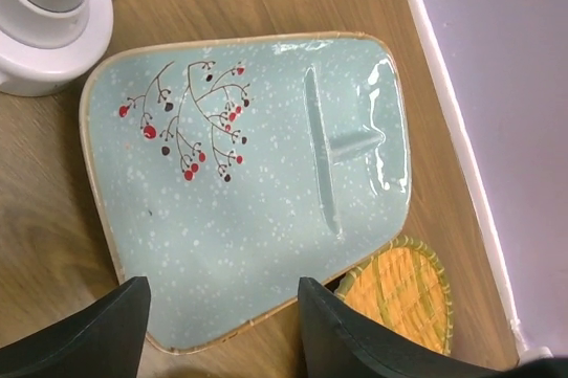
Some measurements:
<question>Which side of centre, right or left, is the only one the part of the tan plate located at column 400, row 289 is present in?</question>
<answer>right</answer>
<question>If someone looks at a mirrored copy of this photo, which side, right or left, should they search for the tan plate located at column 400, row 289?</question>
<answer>left</answer>
